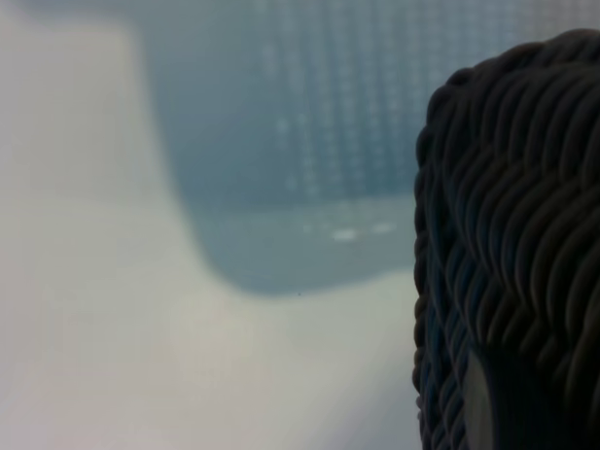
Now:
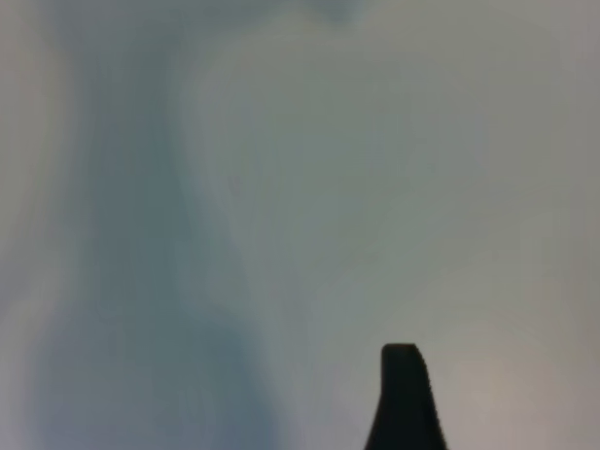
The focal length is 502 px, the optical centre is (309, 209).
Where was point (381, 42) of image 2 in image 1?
out of view
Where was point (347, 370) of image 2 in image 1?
out of view
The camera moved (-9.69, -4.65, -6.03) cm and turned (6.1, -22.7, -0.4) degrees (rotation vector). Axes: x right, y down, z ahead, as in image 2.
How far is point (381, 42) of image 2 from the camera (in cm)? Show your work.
In image 1: out of view, so can't triangulate
Depth by eye ≈ 24.2 cm
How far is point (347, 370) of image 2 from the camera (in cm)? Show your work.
In image 1: out of view, so can't triangulate
Depth by eye ≈ 25.6 cm
